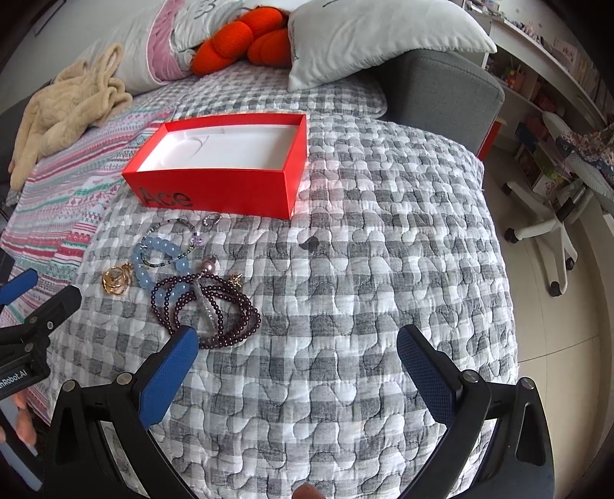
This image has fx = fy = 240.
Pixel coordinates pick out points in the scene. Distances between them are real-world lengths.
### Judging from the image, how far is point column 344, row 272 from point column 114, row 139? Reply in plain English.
The distance is about 65.4 centimetres.

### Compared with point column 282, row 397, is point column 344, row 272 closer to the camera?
no

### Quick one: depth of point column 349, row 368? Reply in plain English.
Somewhere near 14.5 centimetres.

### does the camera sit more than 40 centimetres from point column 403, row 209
no

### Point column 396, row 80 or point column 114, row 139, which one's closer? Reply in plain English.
Point column 396, row 80 is nearer the lens.

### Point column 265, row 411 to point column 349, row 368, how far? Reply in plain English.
They're about 6.4 centimetres apart.

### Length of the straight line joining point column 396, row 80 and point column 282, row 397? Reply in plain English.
I get 46.8 centimetres.

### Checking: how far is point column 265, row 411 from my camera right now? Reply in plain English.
About 13.2 centimetres from the camera.

